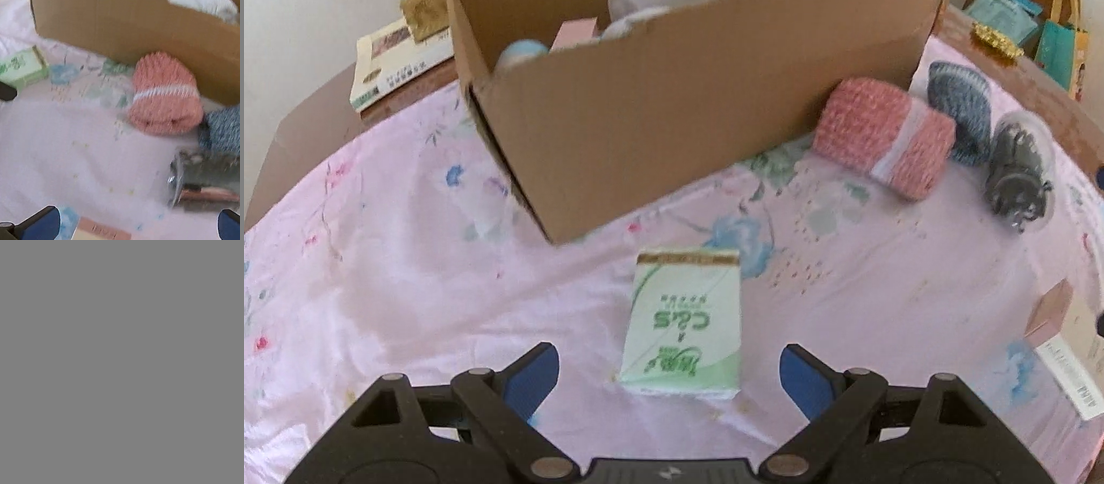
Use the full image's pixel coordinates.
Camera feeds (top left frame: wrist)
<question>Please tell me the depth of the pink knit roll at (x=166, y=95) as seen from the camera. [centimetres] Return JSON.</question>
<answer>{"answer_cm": 23.8}</answer>
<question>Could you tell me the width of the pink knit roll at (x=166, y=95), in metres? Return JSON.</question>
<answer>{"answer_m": 0.066}</answer>
